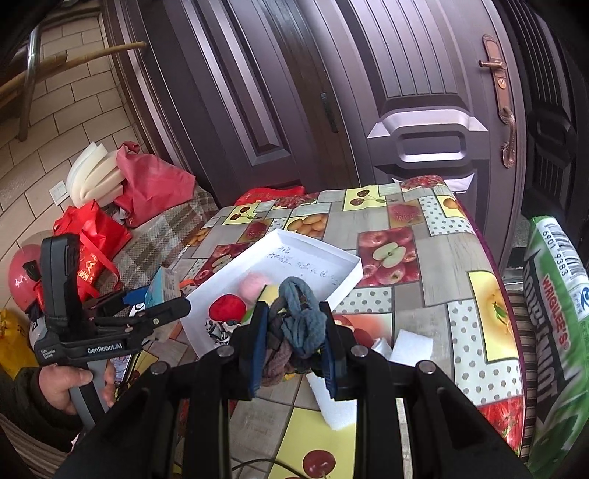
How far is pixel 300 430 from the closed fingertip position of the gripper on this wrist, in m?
0.209

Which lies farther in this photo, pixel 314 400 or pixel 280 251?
pixel 280 251

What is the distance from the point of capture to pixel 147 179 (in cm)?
67.5

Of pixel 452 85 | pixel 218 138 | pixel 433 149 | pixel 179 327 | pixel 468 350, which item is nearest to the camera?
pixel 468 350

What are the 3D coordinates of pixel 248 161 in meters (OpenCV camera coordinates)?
(-0.207, -0.412, 0.999)

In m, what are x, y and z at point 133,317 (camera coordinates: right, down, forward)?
(-0.128, 0.055, 0.143)

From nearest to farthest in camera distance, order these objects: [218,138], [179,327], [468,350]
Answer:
[468,350] < [179,327] < [218,138]

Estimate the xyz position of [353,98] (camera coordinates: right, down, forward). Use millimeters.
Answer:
(221, -546, 672)

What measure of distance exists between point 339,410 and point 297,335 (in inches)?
7.76

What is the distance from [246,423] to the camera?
0.783ft

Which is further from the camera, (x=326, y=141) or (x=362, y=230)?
(x=326, y=141)

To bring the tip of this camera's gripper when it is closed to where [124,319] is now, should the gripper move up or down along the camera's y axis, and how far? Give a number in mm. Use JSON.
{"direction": "down", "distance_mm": 20}

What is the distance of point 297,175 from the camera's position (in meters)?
0.968

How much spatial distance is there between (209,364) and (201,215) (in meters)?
0.874

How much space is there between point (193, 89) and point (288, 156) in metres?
0.576

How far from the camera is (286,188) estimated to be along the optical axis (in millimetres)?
1032

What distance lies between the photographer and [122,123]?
0.779 m

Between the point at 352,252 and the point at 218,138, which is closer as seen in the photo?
the point at 352,252

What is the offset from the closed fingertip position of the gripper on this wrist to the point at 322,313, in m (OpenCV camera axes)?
(0.013, -0.007, -0.029)

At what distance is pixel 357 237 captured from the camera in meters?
0.482

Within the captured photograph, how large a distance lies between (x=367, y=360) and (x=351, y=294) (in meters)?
0.311

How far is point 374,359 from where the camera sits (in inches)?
2.81

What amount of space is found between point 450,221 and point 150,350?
70.3cm

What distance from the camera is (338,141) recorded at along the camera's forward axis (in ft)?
2.259

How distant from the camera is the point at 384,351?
230 millimetres

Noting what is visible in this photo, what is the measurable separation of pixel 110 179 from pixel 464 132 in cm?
132.7

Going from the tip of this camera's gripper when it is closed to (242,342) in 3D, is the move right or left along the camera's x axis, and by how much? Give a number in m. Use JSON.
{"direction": "left", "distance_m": 0.021}
